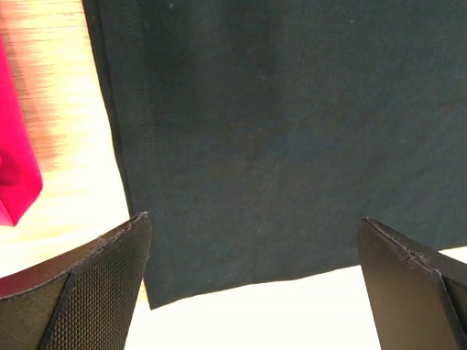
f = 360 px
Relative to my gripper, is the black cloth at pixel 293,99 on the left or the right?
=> right
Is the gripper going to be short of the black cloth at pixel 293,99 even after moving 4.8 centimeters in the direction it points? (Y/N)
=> Y
